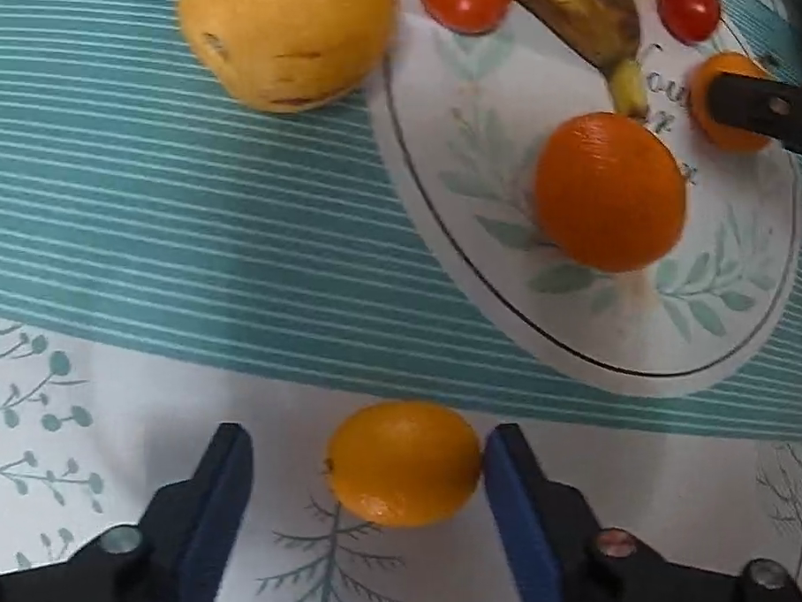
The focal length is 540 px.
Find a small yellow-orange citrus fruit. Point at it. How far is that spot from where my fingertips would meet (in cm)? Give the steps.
Where the fingertips would meet: pixel (359, 442), depth ≈ 13.1 cm
Small yellow-orange citrus fruit: pixel (404, 463), depth ≈ 10.9 cm
Ahead = object depth − fingertip depth = 10.9 − 13.1 = -2.2 cm
Right of the fingertips ≈ 0.9 cm
Down from the fingertips ≈ -0.1 cm
Straight-line distance = √(ahead² + right² + down²) = √((-2.2)² + 0.9² + (-0.1)²) = 2.4 cm
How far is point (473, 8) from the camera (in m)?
0.14
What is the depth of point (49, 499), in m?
0.12
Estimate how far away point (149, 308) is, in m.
0.14
